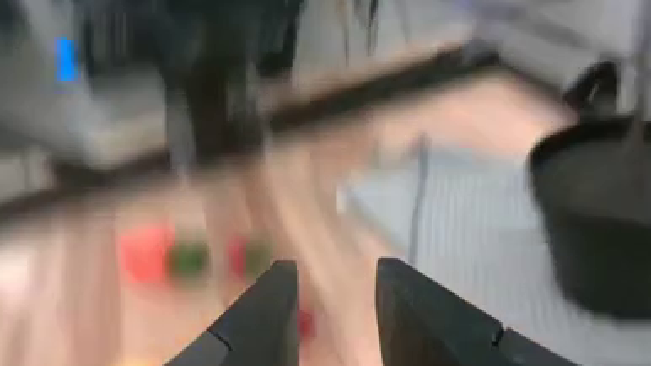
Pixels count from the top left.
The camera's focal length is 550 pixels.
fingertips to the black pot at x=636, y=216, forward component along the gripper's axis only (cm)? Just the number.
17.4
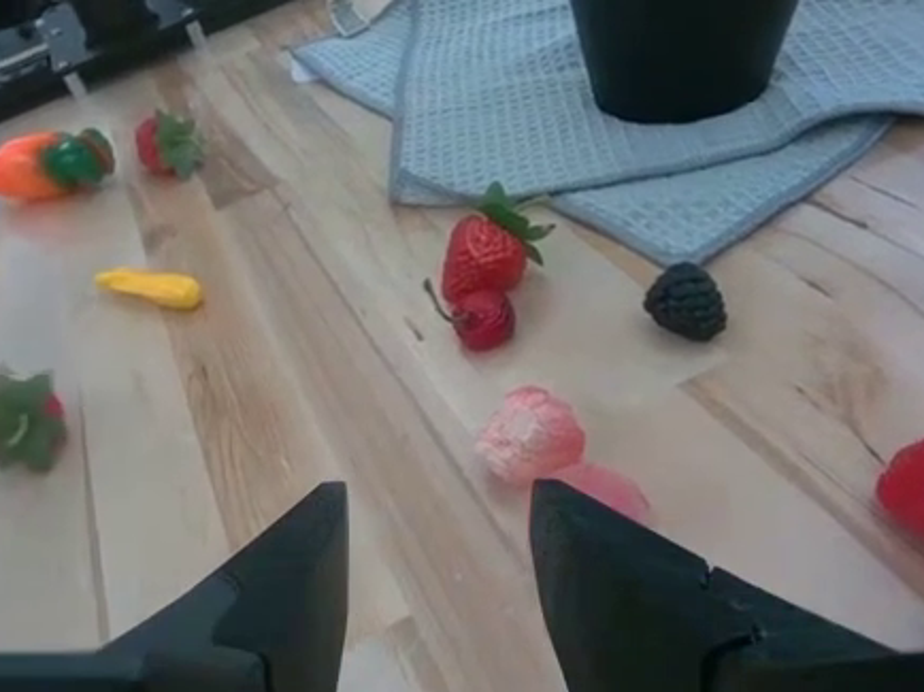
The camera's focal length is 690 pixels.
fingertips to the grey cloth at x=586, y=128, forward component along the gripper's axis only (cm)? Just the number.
26.5
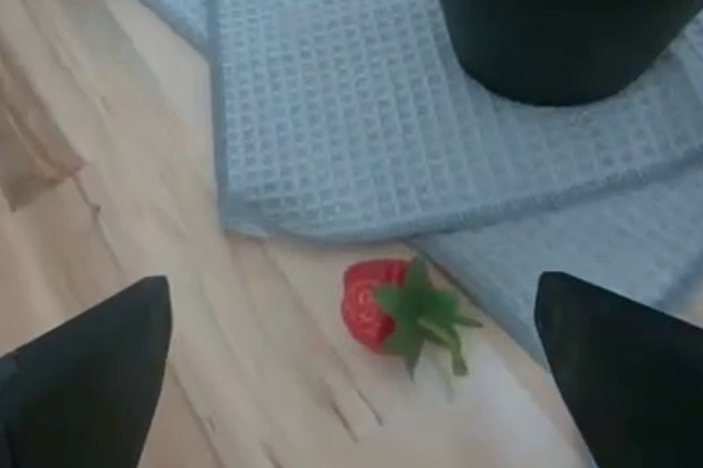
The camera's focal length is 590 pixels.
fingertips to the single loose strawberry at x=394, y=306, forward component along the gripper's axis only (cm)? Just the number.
6.2
